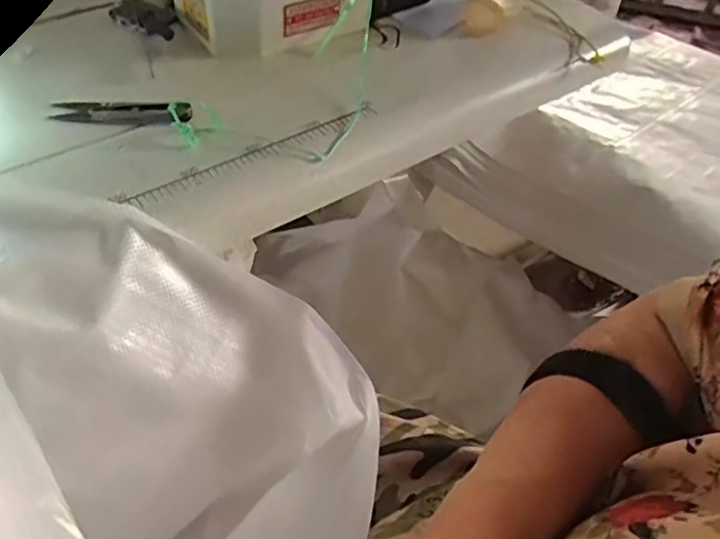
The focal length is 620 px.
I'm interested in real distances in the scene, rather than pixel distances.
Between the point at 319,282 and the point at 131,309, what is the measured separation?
528 millimetres

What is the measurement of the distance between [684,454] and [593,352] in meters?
0.072

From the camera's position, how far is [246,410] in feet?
1.399

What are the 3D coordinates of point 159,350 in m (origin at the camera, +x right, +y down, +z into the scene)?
(-0.123, 0.050, 0.377)

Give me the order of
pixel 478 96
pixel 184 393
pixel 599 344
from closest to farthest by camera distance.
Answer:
1. pixel 599 344
2. pixel 184 393
3. pixel 478 96

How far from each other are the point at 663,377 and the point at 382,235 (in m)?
0.602

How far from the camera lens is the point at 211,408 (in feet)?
1.340

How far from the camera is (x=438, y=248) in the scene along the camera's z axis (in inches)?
33.29

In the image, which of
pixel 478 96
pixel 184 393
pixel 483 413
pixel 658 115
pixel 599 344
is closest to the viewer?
pixel 599 344

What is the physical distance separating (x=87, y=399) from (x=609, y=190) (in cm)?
53.6

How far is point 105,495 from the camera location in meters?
0.363

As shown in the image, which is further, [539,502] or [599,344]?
[599,344]

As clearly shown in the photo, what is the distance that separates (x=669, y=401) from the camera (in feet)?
0.923

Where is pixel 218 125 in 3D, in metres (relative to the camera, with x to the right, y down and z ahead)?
(-0.099, -0.101, 0.433)

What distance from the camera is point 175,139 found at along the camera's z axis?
16.54 inches

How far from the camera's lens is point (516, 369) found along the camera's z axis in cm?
80.2

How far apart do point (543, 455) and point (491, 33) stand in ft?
1.330

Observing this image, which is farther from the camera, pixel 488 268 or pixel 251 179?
pixel 488 268

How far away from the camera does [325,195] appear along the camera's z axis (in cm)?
43.5

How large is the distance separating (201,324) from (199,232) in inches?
2.35

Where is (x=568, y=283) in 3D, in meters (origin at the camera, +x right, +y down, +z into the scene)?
(0.366, 0.024, 1.079)

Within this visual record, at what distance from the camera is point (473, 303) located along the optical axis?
0.817m

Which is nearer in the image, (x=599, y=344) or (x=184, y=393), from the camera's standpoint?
(x=599, y=344)
